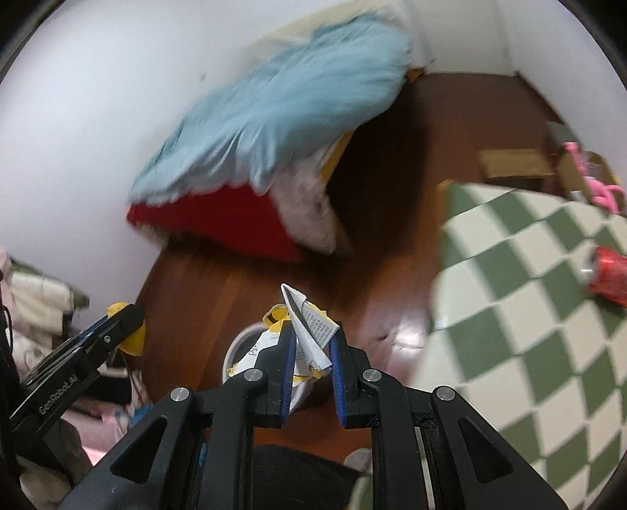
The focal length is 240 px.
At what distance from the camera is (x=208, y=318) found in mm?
1094

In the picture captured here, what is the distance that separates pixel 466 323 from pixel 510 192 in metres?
0.26

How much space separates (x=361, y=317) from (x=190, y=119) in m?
1.71

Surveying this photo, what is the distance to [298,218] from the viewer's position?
0.67 metres

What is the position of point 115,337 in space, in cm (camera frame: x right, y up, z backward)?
(-14.7, -5.1, -12.7)

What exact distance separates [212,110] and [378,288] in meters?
1.50

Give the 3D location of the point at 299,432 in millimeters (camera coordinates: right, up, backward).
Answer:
(-57, -535, -660)

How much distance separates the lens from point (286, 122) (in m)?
0.45

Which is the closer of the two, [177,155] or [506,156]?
[506,156]

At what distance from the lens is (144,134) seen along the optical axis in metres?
1.28

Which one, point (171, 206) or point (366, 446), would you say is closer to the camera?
point (366, 446)

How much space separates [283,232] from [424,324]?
537 mm

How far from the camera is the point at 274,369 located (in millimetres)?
83

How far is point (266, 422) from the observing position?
0.209ft

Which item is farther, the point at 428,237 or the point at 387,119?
the point at 387,119

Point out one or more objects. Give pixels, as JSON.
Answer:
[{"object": "worktop", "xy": [529, 314]}]

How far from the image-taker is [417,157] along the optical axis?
1064 mm

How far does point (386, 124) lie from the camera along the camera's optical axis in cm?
133.3
